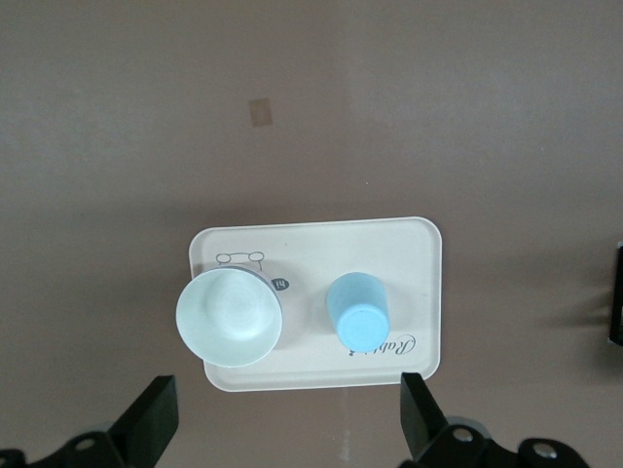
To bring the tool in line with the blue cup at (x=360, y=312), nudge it right.
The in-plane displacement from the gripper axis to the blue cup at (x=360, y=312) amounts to 58 mm right and 35 mm down.
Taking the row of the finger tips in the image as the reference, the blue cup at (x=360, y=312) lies above it.
